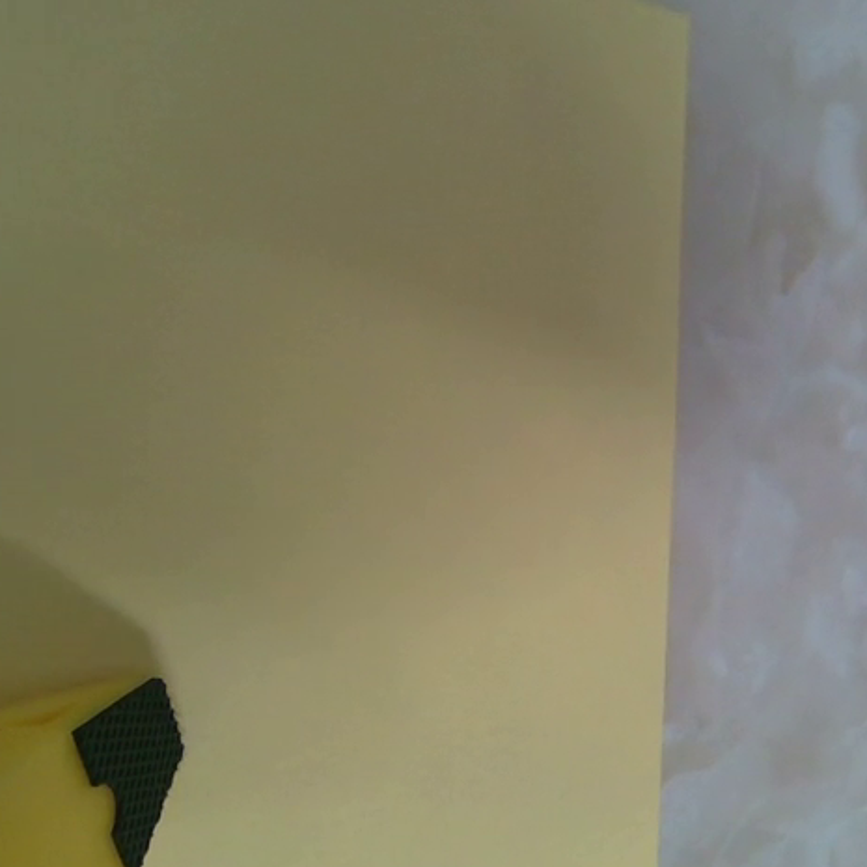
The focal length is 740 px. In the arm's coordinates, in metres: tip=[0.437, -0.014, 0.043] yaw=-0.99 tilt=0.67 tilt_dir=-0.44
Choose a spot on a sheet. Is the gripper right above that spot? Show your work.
Sheet: at (317, 412)
Where the gripper would land: (436, 652)
Error right in the image ≈ -0.017 m
Error up in the image ≈ 0.039 m
Image right, in the arm's axes = (cos(yaw), sin(yaw)) = (cos(-0.99), sin(-0.99)) = (0.549, -0.836)
Image up, in the arm's axes = (-sin(yaw), cos(yaw)) = (0.836, 0.549)
Move = error right × image right + error up × image up = -0.017 × (0.549, -0.836) + 0.039 × (0.836, 0.549) = (0.023, 0.036) m
New position = tip + move = (0.437, -0.014) + (0.023, 0.036) = (0.460, 0.022) m
Distance to move = √(0.023² + 0.036²) = 0.043 m
Lined up (within 0.02 m)? 0.043 ≥ 0.02, so no
